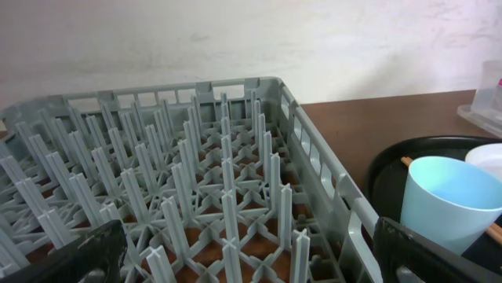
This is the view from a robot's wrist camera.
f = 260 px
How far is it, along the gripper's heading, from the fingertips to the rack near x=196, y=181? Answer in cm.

around 24.5 centimeters

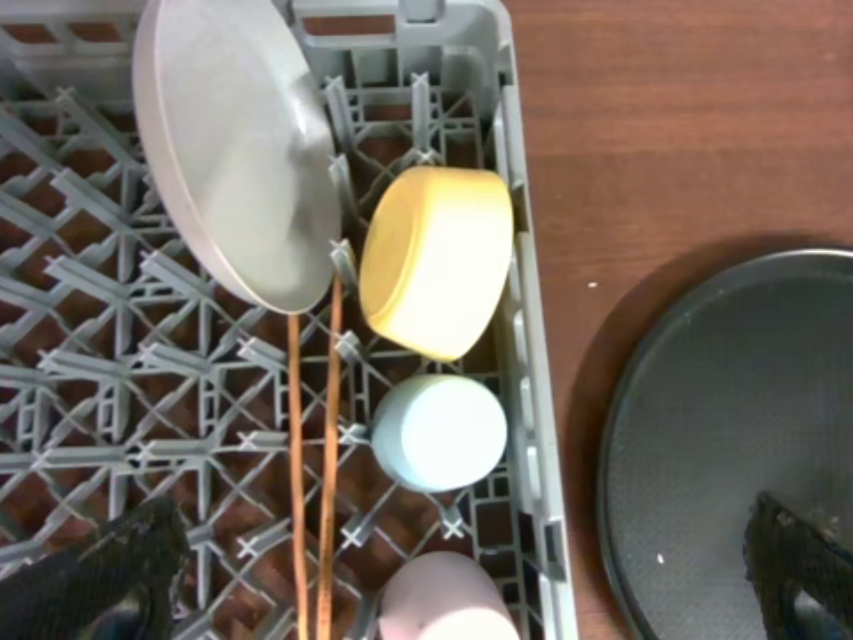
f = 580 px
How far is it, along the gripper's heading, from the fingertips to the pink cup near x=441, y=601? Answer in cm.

around 13.2 centimeters

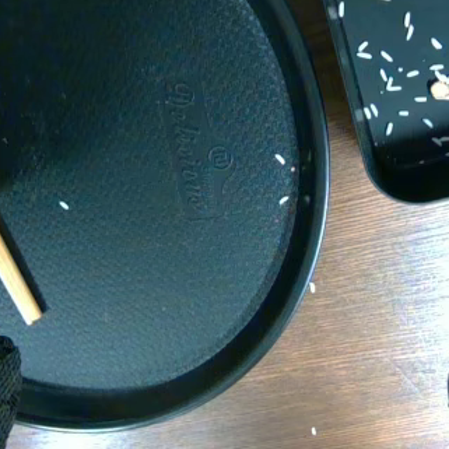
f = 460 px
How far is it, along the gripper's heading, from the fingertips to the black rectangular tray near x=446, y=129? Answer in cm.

around 16.1 centimeters

